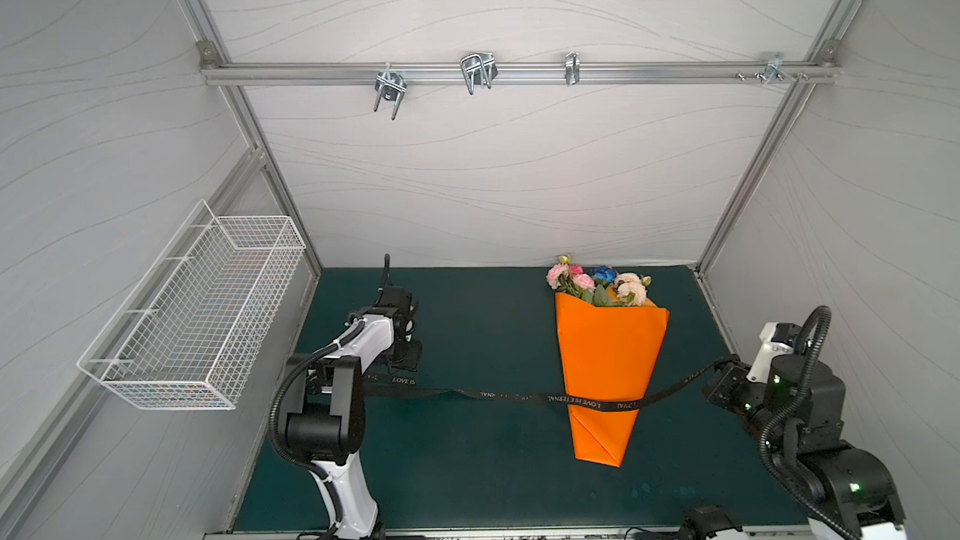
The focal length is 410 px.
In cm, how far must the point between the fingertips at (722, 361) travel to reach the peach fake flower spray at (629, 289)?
47.7
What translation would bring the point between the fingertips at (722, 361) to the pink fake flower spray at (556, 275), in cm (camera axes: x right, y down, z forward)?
-19.6, -17.7, 50.4
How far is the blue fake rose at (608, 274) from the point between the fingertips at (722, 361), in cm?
53.8
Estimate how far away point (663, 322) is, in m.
1.072
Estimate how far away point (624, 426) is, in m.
0.901
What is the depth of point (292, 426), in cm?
51.1
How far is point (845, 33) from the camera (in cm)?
77.6
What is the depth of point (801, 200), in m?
0.892
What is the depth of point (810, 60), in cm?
81.9
